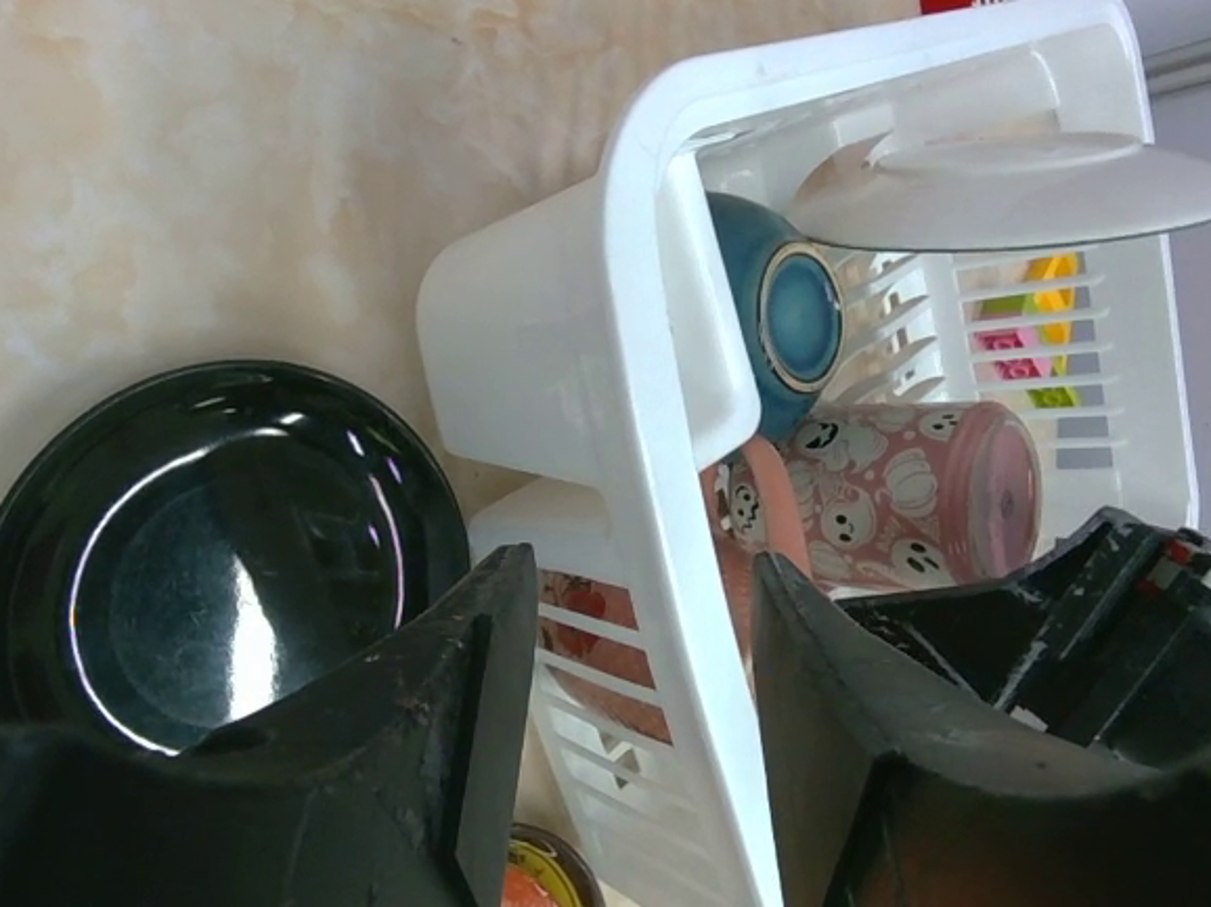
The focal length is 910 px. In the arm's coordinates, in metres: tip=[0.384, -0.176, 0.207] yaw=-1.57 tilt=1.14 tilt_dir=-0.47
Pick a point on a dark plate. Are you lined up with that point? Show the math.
Dark plate: pixel (231, 531)
Spot straight below the gripper: (222, 549)
Error right in the image: about 0.002 m
Error up in the image: about 0.006 m
Image right, in the arm's axes = (cos(yaw), sin(yaw)) = (cos(-1.57), sin(-1.57)) = (0.001, -1.000)
Image up, in the arm's axes = (-sin(yaw), cos(yaw)) = (1.000, 0.001)
Move = error right * image right + error up * image up = 0.002 * (0.001, -1.000) + 0.006 * (1.000, 0.001) = (0.006, -0.002) m
New position = tip + move = (0.384, -0.176) + (0.006, -0.002) = (0.390, -0.178) m
Length of the move = sqrt(0.006^2 + (-0.002)^2) = 0.006 m
Lined up (within 0.02 m)? 0.006 < 0.02, so yes
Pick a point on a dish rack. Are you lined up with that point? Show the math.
Dish rack: pixel (587, 373)
Spot straight below the gripper: (222, 549)
Error right in the image: about 0.042 m
Error up in the image: about 0.046 m
Image right, in the arm's axes = (cos(yaw), sin(yaw)) = (cos(-1.57), sin(-1.57)) = (0.001, -1.000)
Image up, in the arm's axes = (-sin(yaw), cos(yaw)) = (1.000, 0.001)
Move = error right * image right + error up * image up = 0.042 * (0.001, -1.000) + 0.046 * (1.000, 0.001) = (0.046, -0.042) m
New position = tip + move = (0.384, -0.176) + (0.046, -0.042) = (0.430, -0.218) m
Length of the move = sqrt(0.046^2 + (-0.042)^2) = 0.062 m
Lined up (within 0.02 m)? 0.062 >= 0.02, so no
